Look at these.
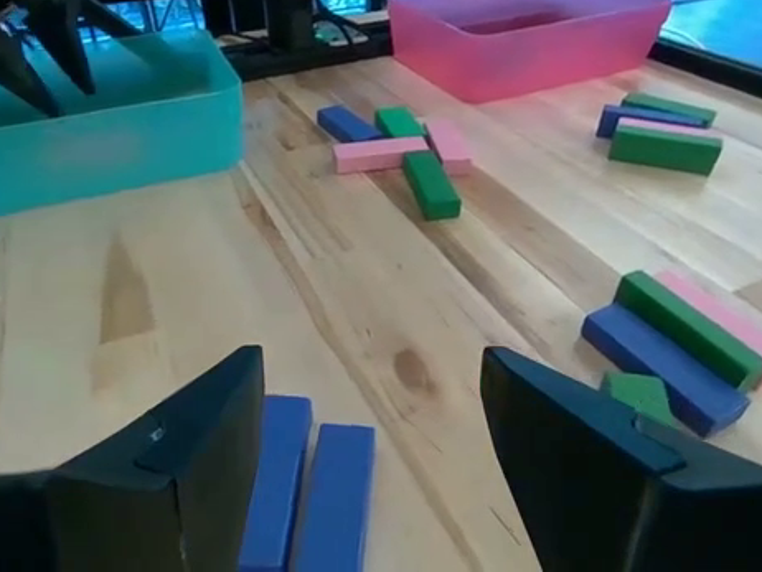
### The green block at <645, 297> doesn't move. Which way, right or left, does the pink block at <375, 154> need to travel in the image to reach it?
right

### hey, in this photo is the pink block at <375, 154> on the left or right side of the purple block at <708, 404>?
left

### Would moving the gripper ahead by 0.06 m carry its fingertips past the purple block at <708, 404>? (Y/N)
N.

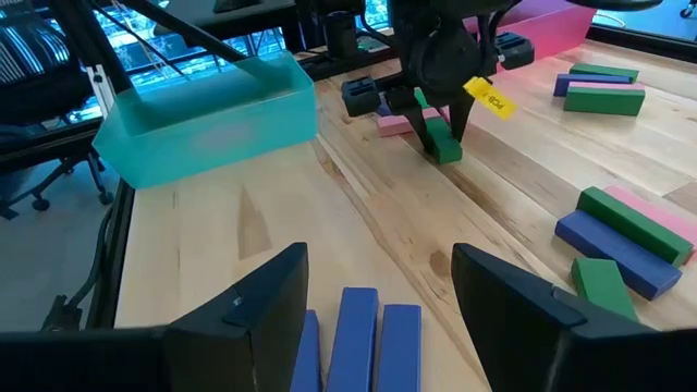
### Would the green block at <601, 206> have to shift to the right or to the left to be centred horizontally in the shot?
left

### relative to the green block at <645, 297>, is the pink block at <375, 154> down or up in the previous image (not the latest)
up

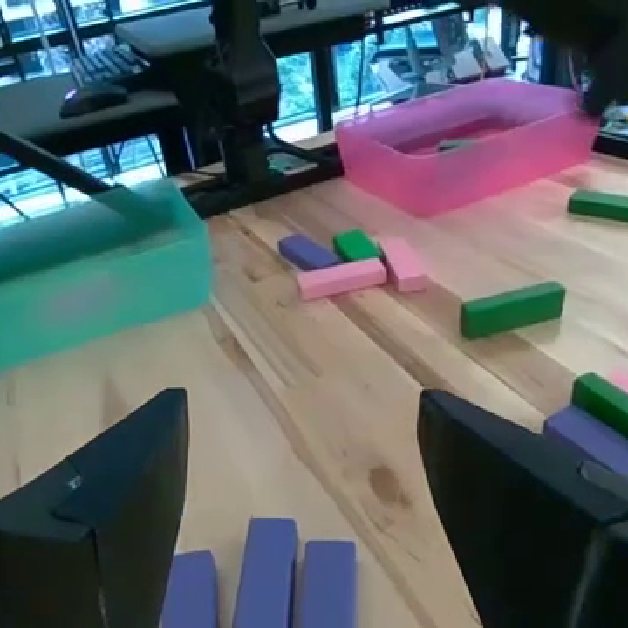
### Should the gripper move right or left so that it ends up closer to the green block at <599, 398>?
right

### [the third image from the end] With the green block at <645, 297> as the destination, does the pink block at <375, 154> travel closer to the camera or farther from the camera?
closer

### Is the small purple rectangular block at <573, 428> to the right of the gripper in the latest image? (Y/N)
Y.

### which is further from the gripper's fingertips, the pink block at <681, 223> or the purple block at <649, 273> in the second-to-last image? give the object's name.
pink block

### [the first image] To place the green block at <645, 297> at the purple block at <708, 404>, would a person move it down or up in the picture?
down

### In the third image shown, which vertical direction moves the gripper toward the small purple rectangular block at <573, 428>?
down

